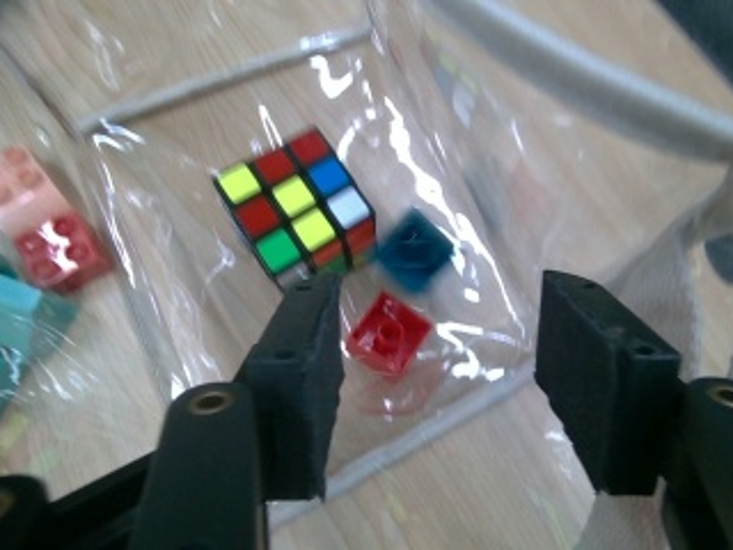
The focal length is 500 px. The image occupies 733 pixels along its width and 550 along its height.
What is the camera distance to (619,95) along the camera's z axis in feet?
0.253

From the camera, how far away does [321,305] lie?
0.088 meters

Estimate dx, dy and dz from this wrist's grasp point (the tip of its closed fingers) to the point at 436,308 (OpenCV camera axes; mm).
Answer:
(22, 12, 163)

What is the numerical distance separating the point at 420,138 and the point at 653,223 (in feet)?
0.505

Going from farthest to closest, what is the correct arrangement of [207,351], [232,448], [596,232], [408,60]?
1. [408,60]
2. [596,232]
3. [207,351]
4. [232,448]

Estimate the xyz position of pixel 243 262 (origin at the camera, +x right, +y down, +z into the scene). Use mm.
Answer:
(-67, -7, 279)

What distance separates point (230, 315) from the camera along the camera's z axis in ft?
0.885

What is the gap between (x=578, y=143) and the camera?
12.29 inches

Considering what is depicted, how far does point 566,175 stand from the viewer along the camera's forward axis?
0.305 m

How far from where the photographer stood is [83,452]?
24.7 centimetres

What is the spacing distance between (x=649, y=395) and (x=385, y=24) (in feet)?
1.058

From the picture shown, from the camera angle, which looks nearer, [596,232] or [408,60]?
[596,232]

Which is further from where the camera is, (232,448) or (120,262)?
(120,262)

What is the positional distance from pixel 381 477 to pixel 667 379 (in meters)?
0.204

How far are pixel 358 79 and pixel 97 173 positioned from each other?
16.4 cm

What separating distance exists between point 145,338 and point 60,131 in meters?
0.137

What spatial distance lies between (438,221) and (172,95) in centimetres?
17.5

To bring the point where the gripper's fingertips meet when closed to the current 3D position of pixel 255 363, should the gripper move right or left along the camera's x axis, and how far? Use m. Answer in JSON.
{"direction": "left", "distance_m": 0.032}

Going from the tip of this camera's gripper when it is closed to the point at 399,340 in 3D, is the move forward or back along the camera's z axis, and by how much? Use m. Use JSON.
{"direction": "forward", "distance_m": 0.136}

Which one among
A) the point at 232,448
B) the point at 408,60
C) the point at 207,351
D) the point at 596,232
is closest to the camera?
the point at 232,448

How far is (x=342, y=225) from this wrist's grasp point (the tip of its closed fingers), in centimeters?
12.0

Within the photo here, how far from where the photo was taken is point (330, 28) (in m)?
0.330

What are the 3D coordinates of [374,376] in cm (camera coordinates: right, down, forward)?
(0.5, 5.3, 26.2)

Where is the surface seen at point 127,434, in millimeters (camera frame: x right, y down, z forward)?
(-116, 78, 250)

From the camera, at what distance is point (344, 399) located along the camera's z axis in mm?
258

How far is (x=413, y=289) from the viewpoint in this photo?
0.267 metres

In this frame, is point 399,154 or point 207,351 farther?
point 399,154
